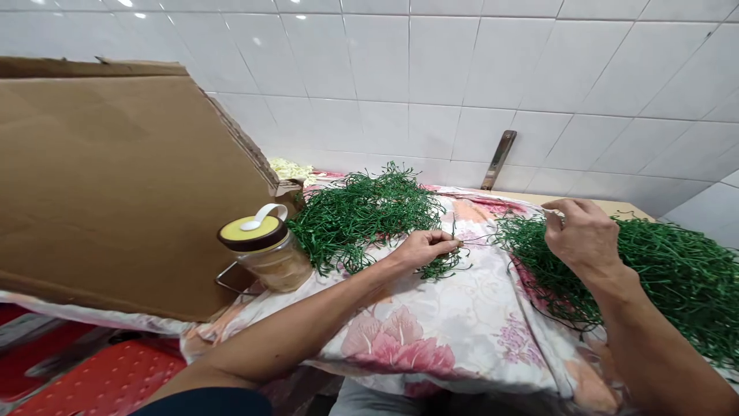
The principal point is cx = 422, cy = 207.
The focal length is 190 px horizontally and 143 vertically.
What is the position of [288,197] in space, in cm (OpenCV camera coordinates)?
(-29.1, -3.0, 40.3)

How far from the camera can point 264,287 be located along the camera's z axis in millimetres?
336

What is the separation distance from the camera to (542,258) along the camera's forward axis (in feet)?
1.263

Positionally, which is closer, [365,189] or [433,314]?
[433,314]

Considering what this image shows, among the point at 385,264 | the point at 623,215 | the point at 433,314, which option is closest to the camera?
the point at 385,264

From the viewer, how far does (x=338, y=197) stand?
445 mm

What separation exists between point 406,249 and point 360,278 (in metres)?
0.083

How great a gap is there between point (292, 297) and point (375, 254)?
165 millimetres

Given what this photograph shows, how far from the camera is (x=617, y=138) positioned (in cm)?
51.7

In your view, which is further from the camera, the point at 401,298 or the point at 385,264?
the point at 401,298

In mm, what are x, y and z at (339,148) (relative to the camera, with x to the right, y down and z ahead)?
(-290, -274, 649)

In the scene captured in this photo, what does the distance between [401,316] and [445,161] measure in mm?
565

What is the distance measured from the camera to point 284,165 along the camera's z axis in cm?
69.1

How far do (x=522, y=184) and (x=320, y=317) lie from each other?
71.9 centimetres

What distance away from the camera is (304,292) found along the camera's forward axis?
324mm

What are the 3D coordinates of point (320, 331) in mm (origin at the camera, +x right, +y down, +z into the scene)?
(-132, 210, 242)

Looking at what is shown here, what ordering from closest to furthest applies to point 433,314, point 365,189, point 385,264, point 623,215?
point 385,264 → point 433,314 → point 365,189 → point 623,215

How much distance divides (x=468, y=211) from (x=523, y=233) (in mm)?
162

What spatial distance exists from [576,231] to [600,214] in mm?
49

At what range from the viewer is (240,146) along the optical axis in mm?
293

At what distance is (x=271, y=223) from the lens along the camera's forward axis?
0.247 metres

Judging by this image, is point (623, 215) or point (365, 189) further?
point (623, 215)

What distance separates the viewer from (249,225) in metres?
0.235
